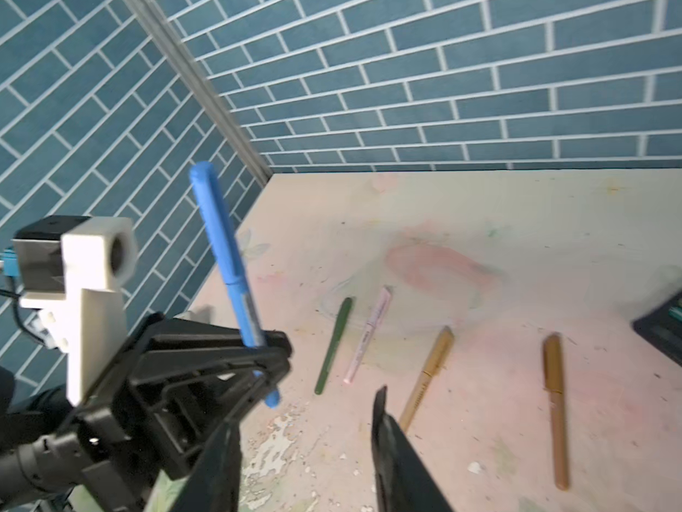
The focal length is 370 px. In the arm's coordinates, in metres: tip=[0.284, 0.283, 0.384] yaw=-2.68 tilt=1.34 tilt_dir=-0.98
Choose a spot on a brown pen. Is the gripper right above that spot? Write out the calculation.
Brown pen: at (552, 343)
Where the gripper would land: below the picture
Offset right in the picture ≈ 0.125 m
Offset up in the picture ≈ 0.182 m
Picture right, in the arm's axes = (cos(yaw), sin(yaw)) = (cos(-2.68), sin(-2.68)) = (-0.895, -0.445)
Picture up, in the arm's axes = (-sin(yaw), cos(yaw)) = (0.445, -0.895)
Move = offset right × picture right + offset up × picture up = 0.125 × (-0.895, -0.445) + 0.182 × (0.445, -0.895) = (-0.031, -0.219) m
Target = tip + move = (0.284, 0.283) + (-0.031, -0.219) = (0.253, 0.064) m
Distance to move = √((-0.031)² + (-0.219)²) = 0.221 m
Lined up (within 0.02 m)? 0.221 ≥ 0.02, so no
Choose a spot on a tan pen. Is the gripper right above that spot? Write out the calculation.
Tan pen: at (443, 343)
Where the gripper would land: below the picture
Offset right in the picture ≈ 0.015 m
Offset up in the picture ≈ 0.214 m
Picture right, in the arm's axes = (cos(yaw), sin(yaw)) = (cos(-2.68), sin(-2.68)) = (-0.895, -0.445)
Picture up, in the arm's axes = (-sin(yaw), cos(yaw)) = (0.445, -0.895)
Move = offset right × picture right + offset up × picture up = 0.015 × (-0.895, -0.445) + 0.214 × (0.445, -0.895) = (0.082, -0.198) m
Target = tip + move = (0.284, 0.283) + (0.082, -0.198) = (0.366, 0.085) m
Distance to move = √(0.082² + (-0.198)²) = 0.214 m
Lined up (within 0.02 m)? 0.214 ≥ 0.02, so no
